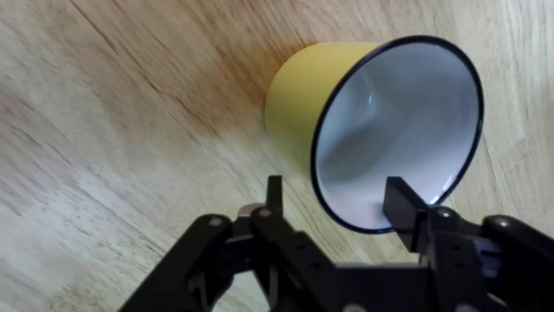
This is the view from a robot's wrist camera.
### How far off is pixel x=278, y=103 from whoever took this picture? [mm]
186

### How far away does pixel x=147, y=182 sit from the point where this was shot? [mm]
198

### Depth-wise, which is further back, pixel x=282, y=125 or pixel x=365, y=162?
pixel x=365, y=162

### If I drew a straight line from pixel x=357, y=103 to pixel x=278, y=103, how long would it be? [mm]
66

